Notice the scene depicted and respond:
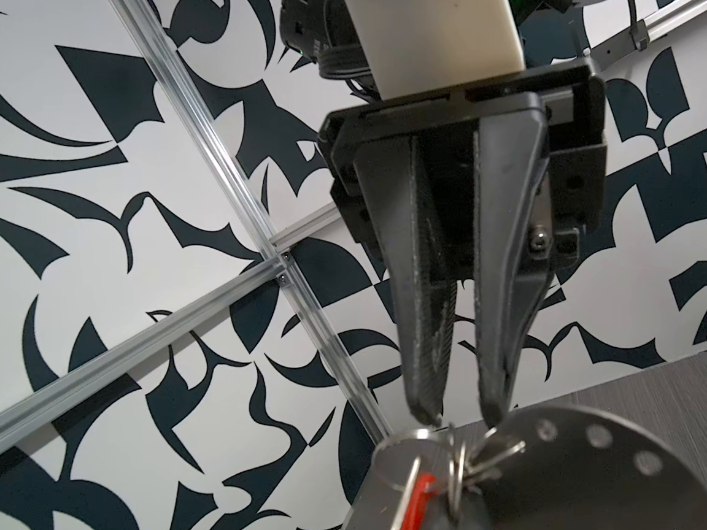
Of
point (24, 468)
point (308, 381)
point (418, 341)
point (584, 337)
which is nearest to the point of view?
point (418, 341)

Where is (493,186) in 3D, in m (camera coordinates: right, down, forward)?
(0.040, -0.021, 0.111)

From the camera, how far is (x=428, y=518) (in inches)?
3.08

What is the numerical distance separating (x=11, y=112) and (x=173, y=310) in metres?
0.28

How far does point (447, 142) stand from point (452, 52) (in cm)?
2.8

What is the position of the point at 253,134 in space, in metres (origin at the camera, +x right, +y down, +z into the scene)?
(-0.165, -0.217, 0.813)

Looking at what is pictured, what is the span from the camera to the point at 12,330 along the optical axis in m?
0.53

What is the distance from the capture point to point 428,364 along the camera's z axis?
0.336ft

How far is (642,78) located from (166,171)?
74.3cm

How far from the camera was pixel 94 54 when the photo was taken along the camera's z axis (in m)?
0.73

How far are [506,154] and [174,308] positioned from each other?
0.64m

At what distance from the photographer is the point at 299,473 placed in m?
0.72

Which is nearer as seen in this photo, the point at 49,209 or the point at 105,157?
the point at 49,209

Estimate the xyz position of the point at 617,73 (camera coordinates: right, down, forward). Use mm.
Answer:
(380, -262, 535)

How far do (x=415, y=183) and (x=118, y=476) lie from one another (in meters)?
0.56

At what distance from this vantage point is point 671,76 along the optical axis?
507 millimetres

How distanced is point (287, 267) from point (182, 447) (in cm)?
34.5

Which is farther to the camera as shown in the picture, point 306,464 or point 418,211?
point 306,464

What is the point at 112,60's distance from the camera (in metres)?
0.75

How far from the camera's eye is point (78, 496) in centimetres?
51.2

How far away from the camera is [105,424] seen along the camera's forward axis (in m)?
0.56

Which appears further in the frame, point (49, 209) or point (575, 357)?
point (575, 357)

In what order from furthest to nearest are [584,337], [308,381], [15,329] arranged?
1. [308,381]
2. [584,337]
3. [15,329]
